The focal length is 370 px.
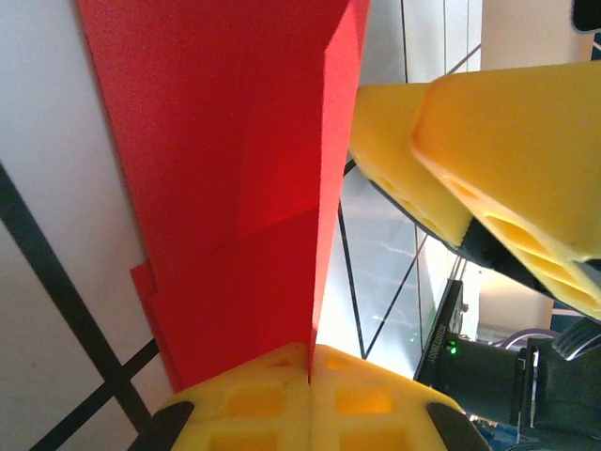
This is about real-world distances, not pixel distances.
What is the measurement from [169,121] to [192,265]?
0.106 ft

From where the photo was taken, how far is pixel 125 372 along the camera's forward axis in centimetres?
7.5

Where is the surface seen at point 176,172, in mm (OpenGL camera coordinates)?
(-26, 12, -78)

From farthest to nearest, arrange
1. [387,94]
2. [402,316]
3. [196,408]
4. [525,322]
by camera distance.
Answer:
[525,322]
[402,316]
[387,94]
[196,408]

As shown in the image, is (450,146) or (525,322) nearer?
(450,146)

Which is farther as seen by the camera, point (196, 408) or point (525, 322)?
point (525, 322)

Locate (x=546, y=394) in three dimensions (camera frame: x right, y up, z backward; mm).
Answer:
(185, -124, -274)

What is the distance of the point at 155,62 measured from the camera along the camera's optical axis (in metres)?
0.070

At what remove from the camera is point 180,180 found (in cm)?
7.9

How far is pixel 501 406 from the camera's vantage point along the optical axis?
0.292 m

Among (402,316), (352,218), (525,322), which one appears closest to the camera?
(352,218)

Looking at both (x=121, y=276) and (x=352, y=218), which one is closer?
(x=121, y=276)

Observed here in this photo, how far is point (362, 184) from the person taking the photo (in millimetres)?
168

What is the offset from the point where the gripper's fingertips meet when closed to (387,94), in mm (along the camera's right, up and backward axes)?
(24, 72, -12)

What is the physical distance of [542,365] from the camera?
0.943 feet

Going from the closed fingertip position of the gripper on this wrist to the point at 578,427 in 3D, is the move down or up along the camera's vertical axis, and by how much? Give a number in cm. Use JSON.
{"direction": "down", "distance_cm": 10.4}

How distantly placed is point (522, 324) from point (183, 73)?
0.738m

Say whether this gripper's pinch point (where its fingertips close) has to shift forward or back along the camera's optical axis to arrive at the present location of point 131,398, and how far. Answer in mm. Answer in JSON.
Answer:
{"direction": "back", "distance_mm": 17}

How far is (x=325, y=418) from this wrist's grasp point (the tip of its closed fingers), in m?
0.034

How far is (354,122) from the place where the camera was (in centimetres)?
10.8

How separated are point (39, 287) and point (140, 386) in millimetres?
32

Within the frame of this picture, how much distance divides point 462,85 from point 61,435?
95 millimetres

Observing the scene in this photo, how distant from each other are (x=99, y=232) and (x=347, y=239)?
109 millimetres

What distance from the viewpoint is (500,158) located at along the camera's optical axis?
64 mm

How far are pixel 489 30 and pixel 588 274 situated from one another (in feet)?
1.646

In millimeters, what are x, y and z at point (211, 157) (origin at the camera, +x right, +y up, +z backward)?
(-20, 16, -84)

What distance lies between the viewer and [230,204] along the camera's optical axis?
91 millimetres
